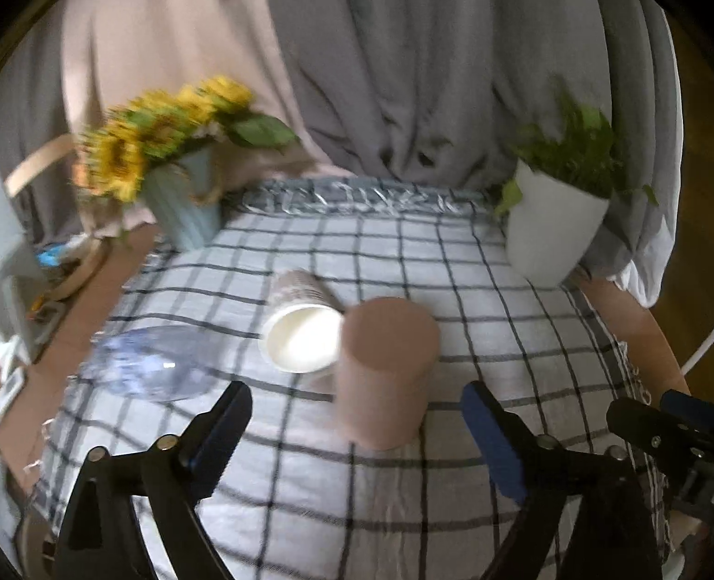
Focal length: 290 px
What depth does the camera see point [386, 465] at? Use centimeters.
18.5 centimeters.
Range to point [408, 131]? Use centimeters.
It's about 40.2 centimeters away.
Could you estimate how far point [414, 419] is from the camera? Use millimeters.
176 millimeters from the camera.
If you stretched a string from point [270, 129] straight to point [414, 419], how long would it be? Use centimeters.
~41.3 centimeters
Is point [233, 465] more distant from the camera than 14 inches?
No.
